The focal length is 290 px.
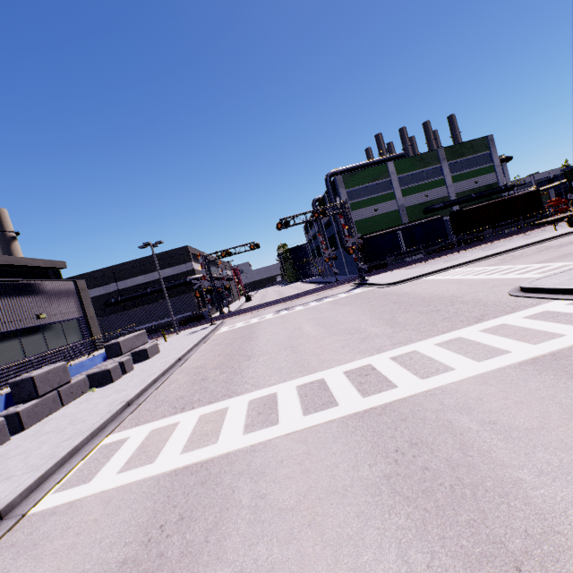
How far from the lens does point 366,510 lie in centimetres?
360

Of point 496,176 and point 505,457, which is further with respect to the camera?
point 496,176

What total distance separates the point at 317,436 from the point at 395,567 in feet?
8.69

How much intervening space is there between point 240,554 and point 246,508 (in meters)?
0.71

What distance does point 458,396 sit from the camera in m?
5.49

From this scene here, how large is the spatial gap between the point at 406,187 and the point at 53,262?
45156mm

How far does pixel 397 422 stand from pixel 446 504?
72.6 inches

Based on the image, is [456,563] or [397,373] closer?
[456,563]

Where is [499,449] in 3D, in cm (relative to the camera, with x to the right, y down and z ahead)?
(294, 226, 396)

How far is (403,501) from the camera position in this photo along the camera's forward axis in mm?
3582

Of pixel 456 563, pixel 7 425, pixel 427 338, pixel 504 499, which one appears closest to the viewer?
pixel 456 563

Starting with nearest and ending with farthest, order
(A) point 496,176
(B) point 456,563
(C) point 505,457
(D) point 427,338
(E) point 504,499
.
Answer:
(B) point 456,563, (E) point 504,499, (C) point 505,457, (D) point 427,338, (A) point 496,176

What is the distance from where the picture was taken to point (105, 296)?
40.7 metres

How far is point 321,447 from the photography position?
5.12 m

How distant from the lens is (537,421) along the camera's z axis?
14.1 ft

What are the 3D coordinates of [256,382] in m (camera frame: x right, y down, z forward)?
(-0.99, 3.17, 9.43)

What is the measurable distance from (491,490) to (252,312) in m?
30.1

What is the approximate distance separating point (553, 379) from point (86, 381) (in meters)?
17.5

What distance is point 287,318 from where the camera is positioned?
854 inches

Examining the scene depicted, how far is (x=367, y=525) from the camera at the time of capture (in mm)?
3410

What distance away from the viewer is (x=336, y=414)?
6.06 m

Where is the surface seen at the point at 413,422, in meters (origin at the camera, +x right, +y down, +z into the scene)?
(2.25, 2.41, 5.10)
